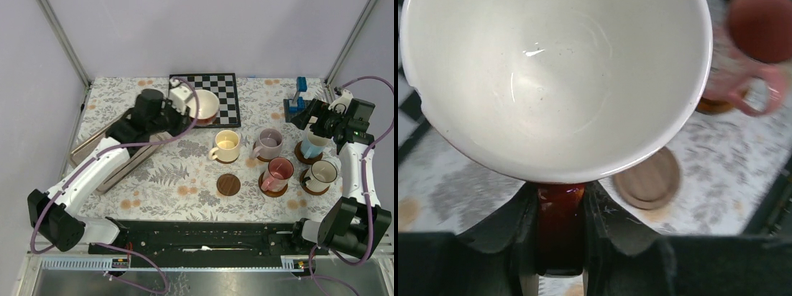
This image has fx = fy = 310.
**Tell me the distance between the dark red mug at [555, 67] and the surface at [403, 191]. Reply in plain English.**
In the real scene, the dark red mug at [555, 67] and the surface at [403, 191] are separated by 32.6cm, point to point.

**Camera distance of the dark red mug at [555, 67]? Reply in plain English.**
The depth of the dark red mug at [555, 67] is 14.8cm.

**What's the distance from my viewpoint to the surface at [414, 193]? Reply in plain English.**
The z-distance from the camera to the surface at [414, 193] is 37.0cm.

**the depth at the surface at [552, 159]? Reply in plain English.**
The estimated depth of the surface at [552, 159] from the camera is 11.8cm.

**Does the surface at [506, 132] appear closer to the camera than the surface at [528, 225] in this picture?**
no

